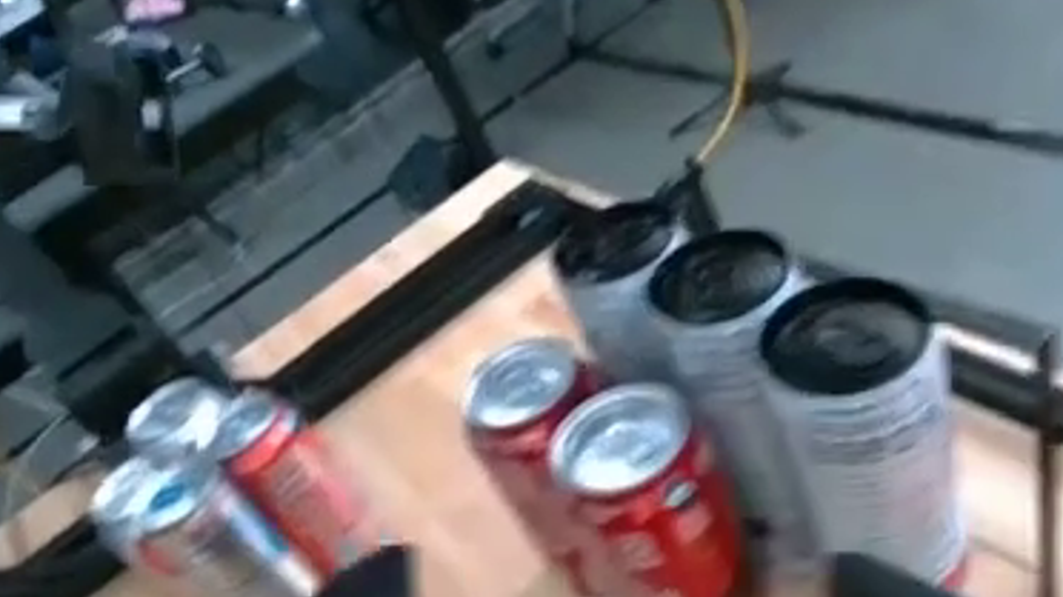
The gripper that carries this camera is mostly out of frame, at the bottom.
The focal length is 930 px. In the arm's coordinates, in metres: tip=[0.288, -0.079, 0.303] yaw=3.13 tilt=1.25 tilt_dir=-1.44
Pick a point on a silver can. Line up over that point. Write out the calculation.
Silver can: at (855, 344)
Where the gripper would land: below the picture
Error right in the picture ≈ 0.043 m
Error up in the picture ≈ 0.171 m
Picture right, in the arm's axes = (cos(yaw), sin(yaw)) = (cos(3.13), sin(3.13)) = (-1.000, 0.012)
Picture up, in the arm's axes = (-sin(yaw), cos(yaw)) = (-0.012, -1.000)
Move = error right × picture right + error up × picture up = 0.043 × (-1.000, 0.012) + 0.171 × (-0.012, -1.000) = (-0.045, -0.170) m
New position = tip + move = (0.288, -0.079) + (-0.045, -0.170) = (0.243, -0.249) m
Distance to move = √((-0.045)² + (-0.170)²) = 0.176 m
Lined up before the move (within 0.02 m)? 0.176 ≥ 0.02, so no
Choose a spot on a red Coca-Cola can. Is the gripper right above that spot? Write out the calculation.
Red Coca-Cola can: at (632, 458)
Where the gripper would land: below the picture
Error right in the picture ≈ -0.042 m
Error up in the picture ≈ 0.182 m
Picture right, in the arm's axes = (cos(yaw), sin(yaw)) = (cos(3.13), sin(3.13)) = (-1.000, 0.012)
Picture up, in the arm's axes = (-sin(yaw), cos(yaw)) = (-0.012, -1.000)
Move = error right × picture right + error up × picture up = -0.042 × (-1.000, 0.012) + 0.182 × (-0.012, -1.000) = (0.040, -0.183) m
New position = tip + move = (0.288, -0.079) + (0.040, -0.183) = (0.328, -0.262) m
Distance to move = √(0.040² + (-0.183)²) = 0.187 m
Lined up (within 0.02 m)? 0.187 ≥ 0.02, so no
